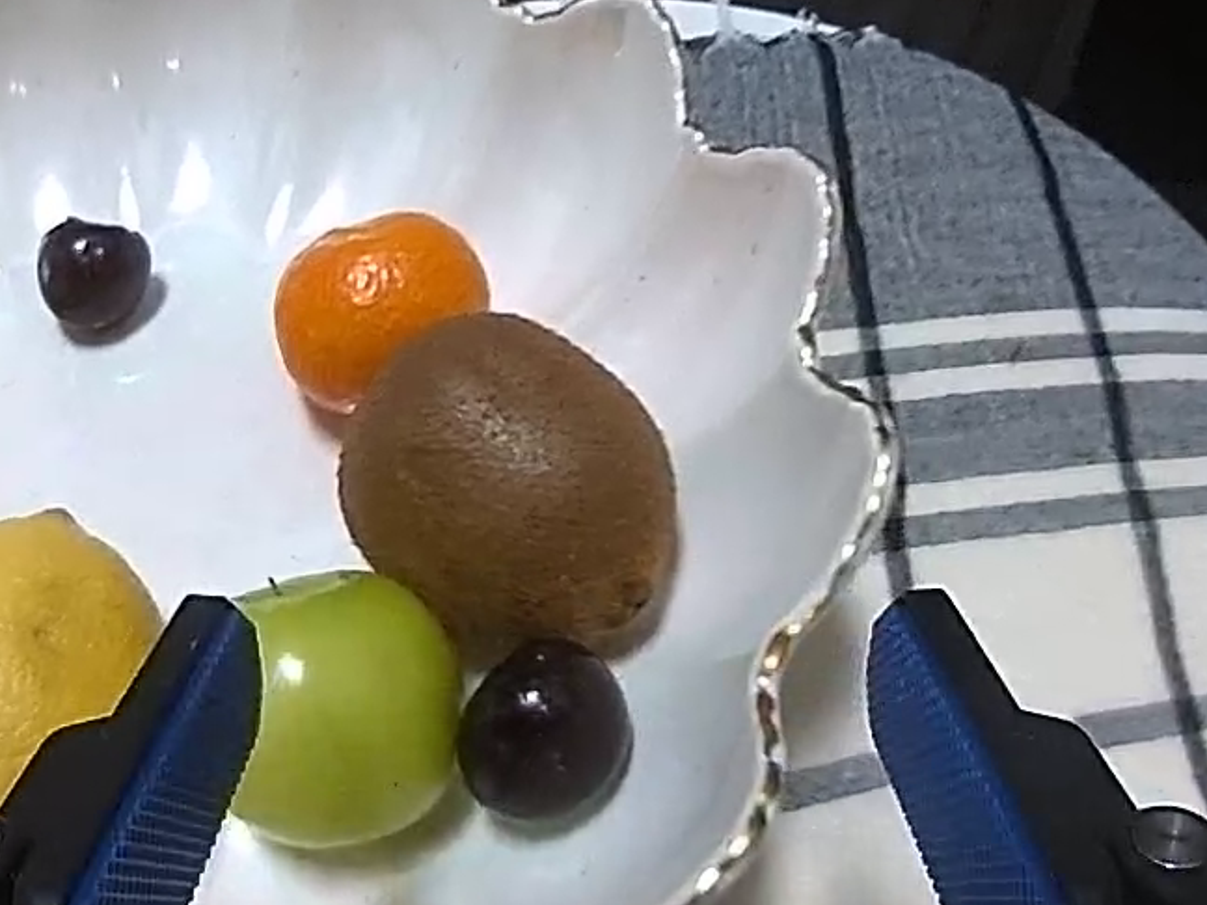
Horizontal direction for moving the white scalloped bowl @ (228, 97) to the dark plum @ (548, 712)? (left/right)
right
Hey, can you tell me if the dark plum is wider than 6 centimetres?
no
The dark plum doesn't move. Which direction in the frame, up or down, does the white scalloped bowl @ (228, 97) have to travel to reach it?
down
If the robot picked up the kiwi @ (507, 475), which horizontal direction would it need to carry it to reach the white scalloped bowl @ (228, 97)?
left
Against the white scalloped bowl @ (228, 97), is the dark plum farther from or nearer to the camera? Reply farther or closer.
closer
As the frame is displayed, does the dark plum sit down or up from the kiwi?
down
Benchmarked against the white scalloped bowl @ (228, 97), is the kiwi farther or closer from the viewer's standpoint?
closer
